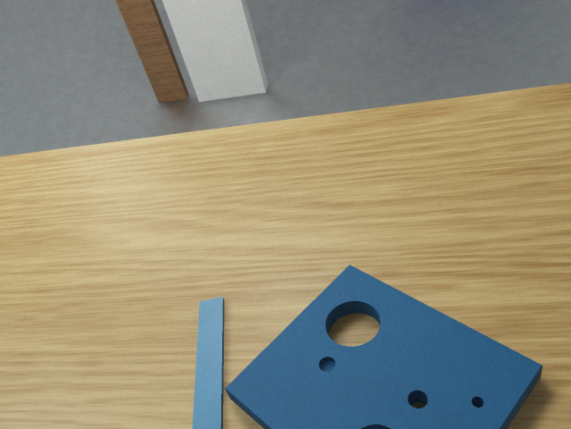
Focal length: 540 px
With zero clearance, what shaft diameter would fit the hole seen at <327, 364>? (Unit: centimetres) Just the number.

1.2

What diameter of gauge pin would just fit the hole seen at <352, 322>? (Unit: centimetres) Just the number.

4.3

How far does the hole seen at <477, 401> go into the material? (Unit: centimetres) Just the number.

1.2

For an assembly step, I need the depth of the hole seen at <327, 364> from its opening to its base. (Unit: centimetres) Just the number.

0.5

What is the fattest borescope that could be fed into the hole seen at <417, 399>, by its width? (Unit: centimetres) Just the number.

1.3

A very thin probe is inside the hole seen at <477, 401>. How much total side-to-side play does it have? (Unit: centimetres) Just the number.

0.8

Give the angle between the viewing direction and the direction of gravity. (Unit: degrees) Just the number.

50

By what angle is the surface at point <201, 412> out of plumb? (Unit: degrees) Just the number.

90

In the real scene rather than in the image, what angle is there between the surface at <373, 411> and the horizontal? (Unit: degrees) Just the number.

0

